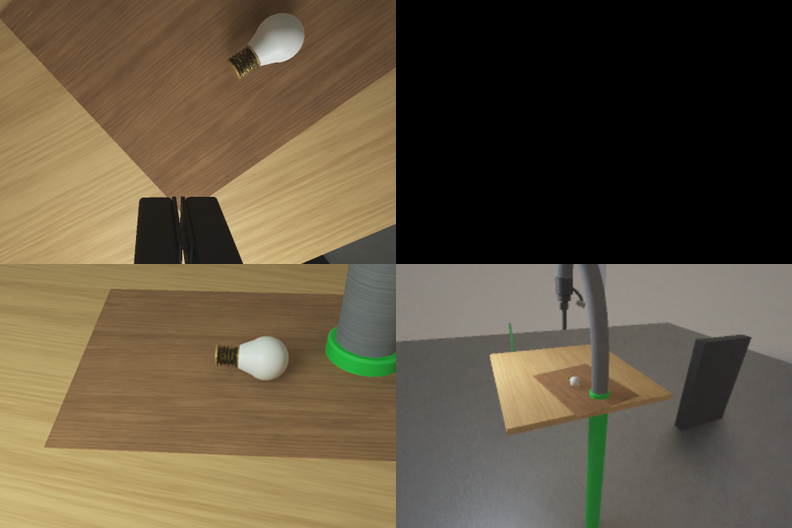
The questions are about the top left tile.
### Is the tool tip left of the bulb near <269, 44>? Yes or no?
yes

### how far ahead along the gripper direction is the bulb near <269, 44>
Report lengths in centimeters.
Still 19.1 centimeters.

